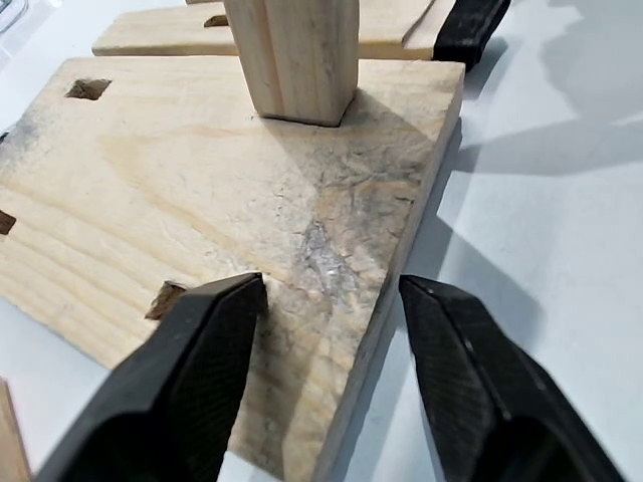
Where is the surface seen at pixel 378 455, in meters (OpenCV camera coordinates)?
(0.016, 0.062, 0.097)

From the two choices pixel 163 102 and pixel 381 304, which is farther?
pixel 163 102

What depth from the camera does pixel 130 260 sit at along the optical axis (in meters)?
0.114

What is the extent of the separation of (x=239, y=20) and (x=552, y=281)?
137mm

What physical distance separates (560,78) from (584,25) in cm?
3.9

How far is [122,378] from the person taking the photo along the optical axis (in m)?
0.054

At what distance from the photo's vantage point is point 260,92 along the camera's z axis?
0.388ft

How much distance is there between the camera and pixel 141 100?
0.149 meters

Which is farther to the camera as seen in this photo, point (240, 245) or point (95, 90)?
point (95, 90)

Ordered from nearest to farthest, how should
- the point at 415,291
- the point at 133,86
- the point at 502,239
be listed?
the point at 415,291, the point at 502,239, the point at 133,86

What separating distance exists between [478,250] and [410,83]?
69 mm

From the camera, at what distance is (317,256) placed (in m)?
0.099

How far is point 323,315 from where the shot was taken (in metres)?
0.091

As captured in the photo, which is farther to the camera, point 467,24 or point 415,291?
point 467,24

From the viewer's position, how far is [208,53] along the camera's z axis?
0.160 m

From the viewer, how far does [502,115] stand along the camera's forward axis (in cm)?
13.9

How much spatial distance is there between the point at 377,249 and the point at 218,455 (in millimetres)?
68

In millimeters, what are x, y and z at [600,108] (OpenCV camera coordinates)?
(116, -65, 128)

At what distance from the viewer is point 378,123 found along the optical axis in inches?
4.50

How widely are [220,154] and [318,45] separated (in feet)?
0.184

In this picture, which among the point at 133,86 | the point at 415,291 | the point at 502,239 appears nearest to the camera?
the point at 415,291

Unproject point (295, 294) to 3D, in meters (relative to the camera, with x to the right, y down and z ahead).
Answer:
(-0.010, 0.010, 0.096)

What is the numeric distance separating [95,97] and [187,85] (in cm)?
7.0
